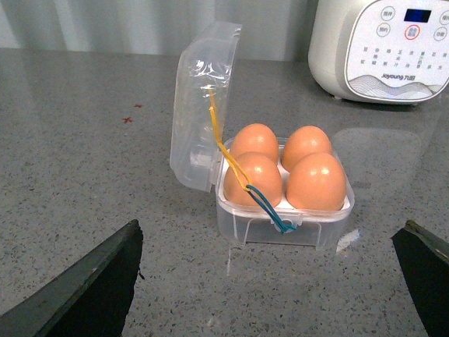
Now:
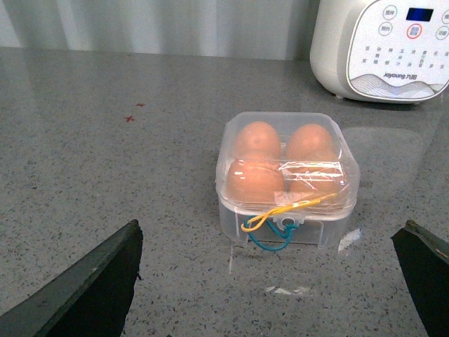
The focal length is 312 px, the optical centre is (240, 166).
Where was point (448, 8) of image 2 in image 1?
[446, 10]
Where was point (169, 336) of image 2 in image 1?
out of view
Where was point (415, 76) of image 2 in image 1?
[413, 77]
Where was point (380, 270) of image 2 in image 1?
[377, 271]
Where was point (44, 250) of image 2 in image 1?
[41, 252]
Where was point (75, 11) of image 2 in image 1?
[74, 12]
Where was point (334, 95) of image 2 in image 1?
[333, 96]
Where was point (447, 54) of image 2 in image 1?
[444, 55]
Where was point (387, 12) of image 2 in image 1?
[385, 13]
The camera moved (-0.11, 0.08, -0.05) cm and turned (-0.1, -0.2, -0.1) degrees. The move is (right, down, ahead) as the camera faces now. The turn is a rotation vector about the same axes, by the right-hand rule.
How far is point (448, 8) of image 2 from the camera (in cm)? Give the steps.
Same point in image 1: (446, 10)
Lens distortion: small
Without the rotation = (446, 10) rotated by (0.1, 0.2, 0.1) degrees = (448, 9)
Parallax in y = 9 - 8 = 1 px, too small to triangulate
Depth by eye ≈ 38.1 cm
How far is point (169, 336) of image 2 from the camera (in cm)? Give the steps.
Same point in image 1: out of view, so can't triangulate
Depth by eye ≈ 17.1 cm
